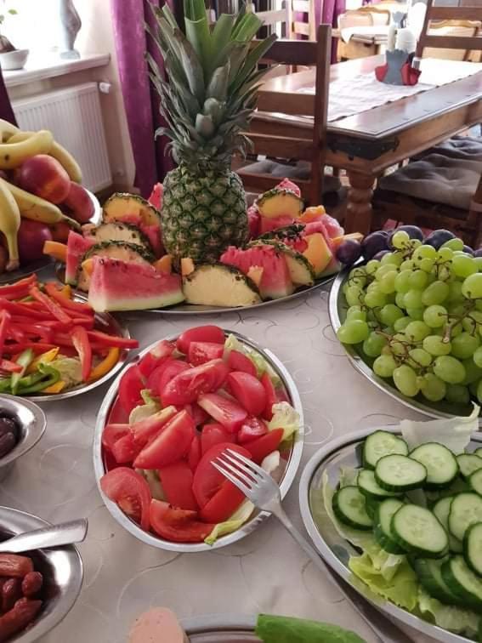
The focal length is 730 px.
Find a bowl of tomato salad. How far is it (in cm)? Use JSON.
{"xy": [192, 435], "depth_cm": 65.7}
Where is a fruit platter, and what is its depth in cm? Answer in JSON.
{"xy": [203, 279], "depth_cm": 91.0}
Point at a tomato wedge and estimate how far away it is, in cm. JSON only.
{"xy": [128, 493], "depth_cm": 64.3}
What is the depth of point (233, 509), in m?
0.633
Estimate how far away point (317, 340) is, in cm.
86.4
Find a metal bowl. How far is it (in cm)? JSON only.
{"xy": [255, 514], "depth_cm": 62.7}
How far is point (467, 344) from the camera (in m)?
0.727
